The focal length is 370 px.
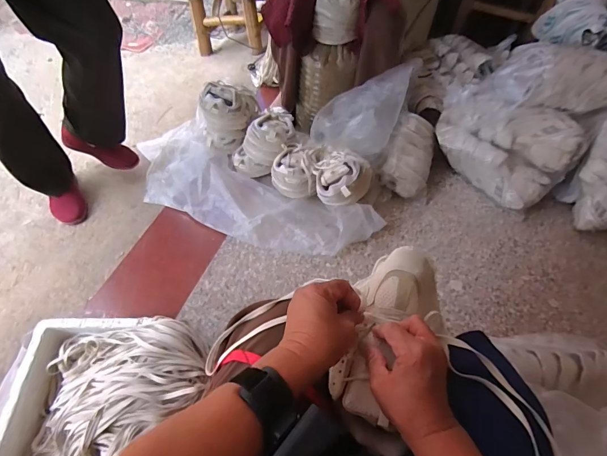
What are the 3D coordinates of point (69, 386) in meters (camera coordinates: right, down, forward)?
(-0.427, 0.289, 0.678)

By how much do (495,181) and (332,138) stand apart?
49.8cm

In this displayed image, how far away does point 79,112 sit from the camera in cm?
100.7

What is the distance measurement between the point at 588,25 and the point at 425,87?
1.697 ft

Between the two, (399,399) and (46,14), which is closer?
(399,399)

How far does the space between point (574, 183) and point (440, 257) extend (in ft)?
1.573

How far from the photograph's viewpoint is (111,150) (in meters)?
1.128

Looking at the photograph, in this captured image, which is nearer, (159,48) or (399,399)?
(399,399)

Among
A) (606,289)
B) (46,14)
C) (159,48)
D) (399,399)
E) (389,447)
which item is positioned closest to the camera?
(399,399)

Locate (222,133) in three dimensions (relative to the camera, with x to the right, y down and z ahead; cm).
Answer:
(-23.5, -27.5, 108.1)

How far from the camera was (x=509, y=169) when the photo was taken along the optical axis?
3.583ft

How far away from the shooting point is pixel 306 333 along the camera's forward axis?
0.357 meters

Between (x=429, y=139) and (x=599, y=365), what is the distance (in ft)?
2.317

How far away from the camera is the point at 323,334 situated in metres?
0.359

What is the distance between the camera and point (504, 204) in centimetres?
112.6

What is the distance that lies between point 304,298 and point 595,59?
1153mm

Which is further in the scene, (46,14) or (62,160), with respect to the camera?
(62,160)

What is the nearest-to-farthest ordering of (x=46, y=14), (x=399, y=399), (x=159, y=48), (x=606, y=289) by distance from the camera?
1. (x=399, y=399)
2. (x=46, y=14)
3. (x=606, y=289)
4. (x=159, y=48)

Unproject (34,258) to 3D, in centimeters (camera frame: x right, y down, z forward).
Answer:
(-74.1, 8.5, 102.6)

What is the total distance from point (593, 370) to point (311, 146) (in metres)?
0.804

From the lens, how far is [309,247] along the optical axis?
1.024 m

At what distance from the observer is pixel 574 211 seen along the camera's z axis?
1113mm

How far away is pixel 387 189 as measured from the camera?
1133mm
